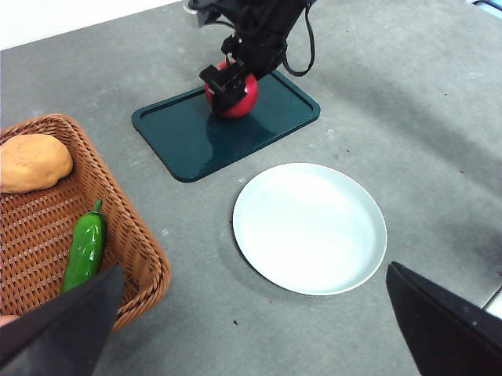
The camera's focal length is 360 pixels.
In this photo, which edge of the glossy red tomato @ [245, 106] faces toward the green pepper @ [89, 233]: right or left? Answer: left
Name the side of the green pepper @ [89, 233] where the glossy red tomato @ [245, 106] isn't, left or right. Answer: left
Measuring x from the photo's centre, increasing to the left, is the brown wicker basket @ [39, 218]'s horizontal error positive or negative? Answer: positive
